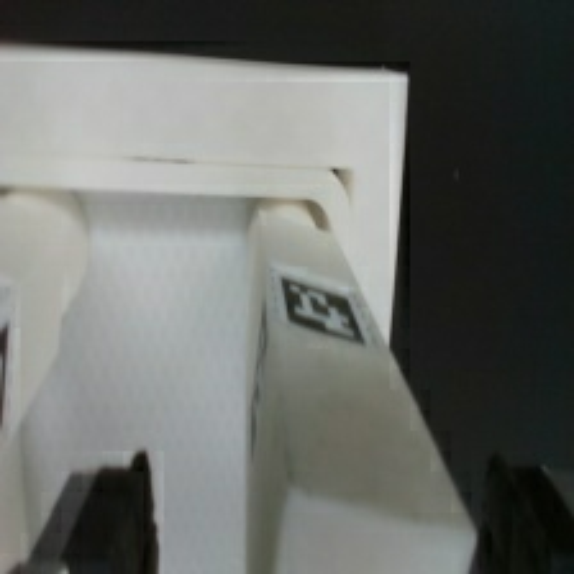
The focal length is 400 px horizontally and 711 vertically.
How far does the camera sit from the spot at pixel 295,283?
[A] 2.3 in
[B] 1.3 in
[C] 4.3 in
C
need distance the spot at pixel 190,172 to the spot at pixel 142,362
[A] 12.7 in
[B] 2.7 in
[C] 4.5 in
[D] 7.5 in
B
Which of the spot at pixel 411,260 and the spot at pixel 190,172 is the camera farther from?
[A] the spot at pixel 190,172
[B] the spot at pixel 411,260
B
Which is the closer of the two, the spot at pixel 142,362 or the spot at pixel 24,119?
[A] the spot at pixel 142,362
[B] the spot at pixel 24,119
B
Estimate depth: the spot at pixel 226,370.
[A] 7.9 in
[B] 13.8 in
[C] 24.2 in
A
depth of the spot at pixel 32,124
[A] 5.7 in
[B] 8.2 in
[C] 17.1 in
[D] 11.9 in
A
